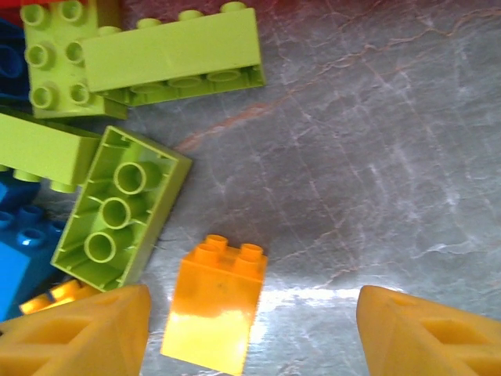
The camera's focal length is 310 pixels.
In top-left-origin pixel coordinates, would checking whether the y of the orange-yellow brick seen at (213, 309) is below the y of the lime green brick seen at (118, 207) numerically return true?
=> no
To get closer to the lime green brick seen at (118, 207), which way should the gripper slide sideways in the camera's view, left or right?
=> left
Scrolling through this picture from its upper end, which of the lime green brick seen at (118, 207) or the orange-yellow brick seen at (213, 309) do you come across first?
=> the lime green brick
